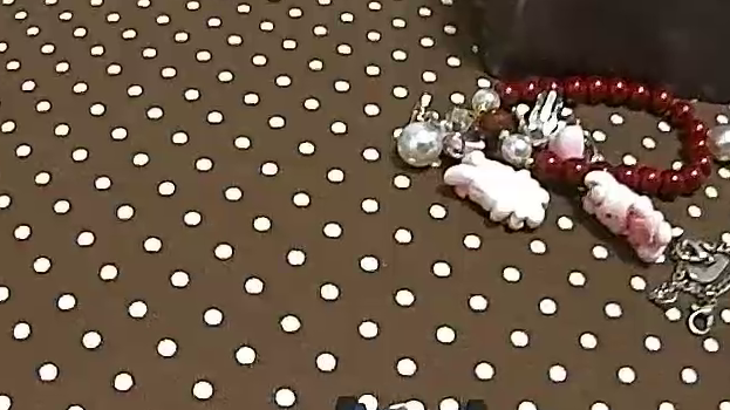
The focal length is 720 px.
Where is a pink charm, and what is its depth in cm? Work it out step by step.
Position in the image: (627, 212)
Edges: (585, 177), (667, 249)
Span in pixels = √((667 - 585)² + (249 - 177)²) = 109 px
Physical span ≈ 2.7 cm
Depth = focal length × physical span / span in pixels = 720 × 2.7 / 109 = 17.8 cm
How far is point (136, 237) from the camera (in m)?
0.154
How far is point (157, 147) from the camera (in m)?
0.172
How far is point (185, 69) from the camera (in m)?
0.191
